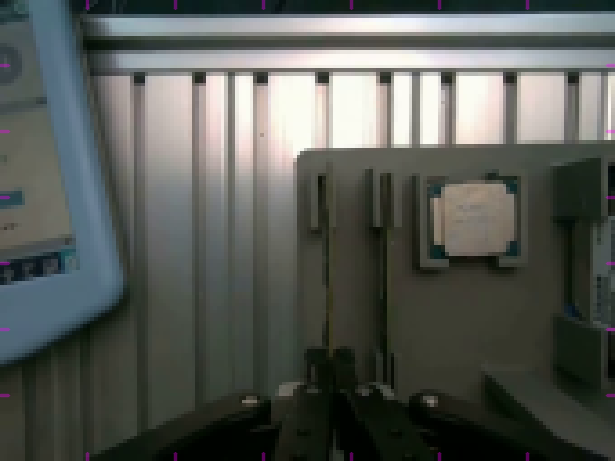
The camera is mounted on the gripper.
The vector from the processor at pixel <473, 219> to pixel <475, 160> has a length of forty millimetres.
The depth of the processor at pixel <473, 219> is two hundred twenty-two millimetres.
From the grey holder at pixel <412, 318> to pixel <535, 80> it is one hundred seventy-one millimetres.
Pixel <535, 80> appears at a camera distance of two hundred thirty-nine millimetres.
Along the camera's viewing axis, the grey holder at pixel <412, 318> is two hundred thirty-eight millimetres out.
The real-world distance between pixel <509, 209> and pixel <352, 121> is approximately one hundred nine millimetres.
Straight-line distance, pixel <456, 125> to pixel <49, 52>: two hundred forty-six millimetres.
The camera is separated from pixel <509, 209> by two hundred twenty-two millimetres.
